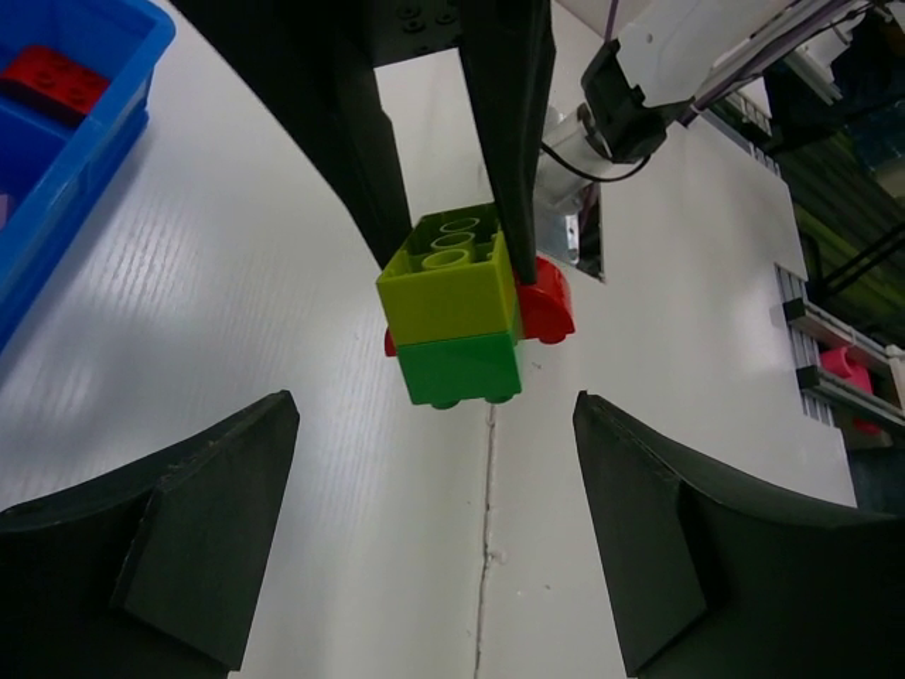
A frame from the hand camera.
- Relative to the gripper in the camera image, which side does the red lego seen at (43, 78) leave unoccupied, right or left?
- Right
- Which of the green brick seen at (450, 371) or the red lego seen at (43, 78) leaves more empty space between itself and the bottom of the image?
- The red lego
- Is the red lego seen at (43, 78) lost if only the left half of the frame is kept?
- No
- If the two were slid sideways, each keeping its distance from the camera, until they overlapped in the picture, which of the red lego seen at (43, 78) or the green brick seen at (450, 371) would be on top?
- The green brick
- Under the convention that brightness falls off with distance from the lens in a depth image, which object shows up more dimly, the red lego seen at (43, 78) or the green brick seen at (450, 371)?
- The red lego
